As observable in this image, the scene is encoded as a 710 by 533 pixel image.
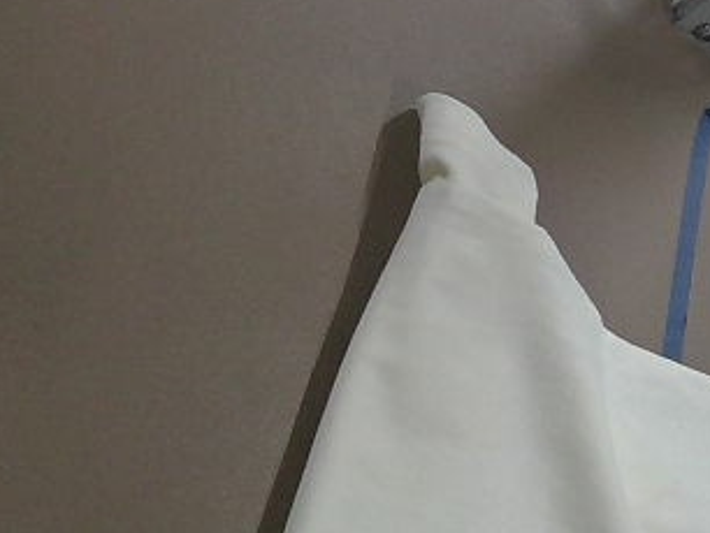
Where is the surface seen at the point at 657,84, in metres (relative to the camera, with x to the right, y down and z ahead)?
(0.127, -0.077, 0.444)

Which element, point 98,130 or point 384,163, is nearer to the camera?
point 98,130

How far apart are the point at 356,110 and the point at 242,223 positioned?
6.2 cm

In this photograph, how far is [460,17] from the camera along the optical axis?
399mm

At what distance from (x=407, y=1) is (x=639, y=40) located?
0.12 meters

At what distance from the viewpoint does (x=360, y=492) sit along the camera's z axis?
32.2cm

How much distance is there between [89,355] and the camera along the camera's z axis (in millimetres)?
296

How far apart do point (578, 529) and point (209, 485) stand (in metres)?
0.13

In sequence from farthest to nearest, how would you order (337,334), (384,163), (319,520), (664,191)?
(664,191) > (384,163) > (337,334) > (319,520)

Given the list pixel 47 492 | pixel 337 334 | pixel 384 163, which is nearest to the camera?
pixel 47 492

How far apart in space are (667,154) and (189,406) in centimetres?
23.2

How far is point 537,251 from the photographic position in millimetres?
364

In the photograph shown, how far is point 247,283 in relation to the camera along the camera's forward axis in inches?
12.79

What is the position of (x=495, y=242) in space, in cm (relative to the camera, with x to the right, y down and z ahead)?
(4.7, -0.8, 36.2)

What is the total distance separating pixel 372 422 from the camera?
332 millimetres

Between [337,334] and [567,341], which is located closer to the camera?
[337,334]

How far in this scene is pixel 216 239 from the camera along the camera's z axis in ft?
1.06

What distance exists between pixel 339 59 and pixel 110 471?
155 mm

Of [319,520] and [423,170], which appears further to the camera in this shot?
[423,170]

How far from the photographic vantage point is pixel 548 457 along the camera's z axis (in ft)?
1.18

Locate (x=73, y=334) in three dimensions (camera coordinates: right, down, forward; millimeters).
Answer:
(-73, 18, 295)

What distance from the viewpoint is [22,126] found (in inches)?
12.01

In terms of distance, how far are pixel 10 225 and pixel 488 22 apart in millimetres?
195
